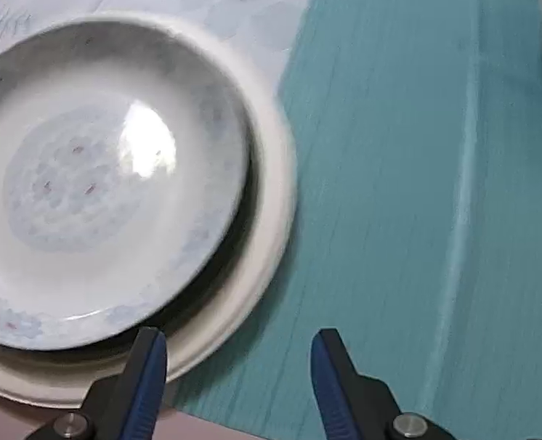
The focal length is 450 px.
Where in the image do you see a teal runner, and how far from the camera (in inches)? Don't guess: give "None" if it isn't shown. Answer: (440, 176), 9.1 in
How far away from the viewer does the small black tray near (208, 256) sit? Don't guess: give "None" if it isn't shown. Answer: None
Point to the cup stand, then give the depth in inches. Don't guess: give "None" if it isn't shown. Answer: None
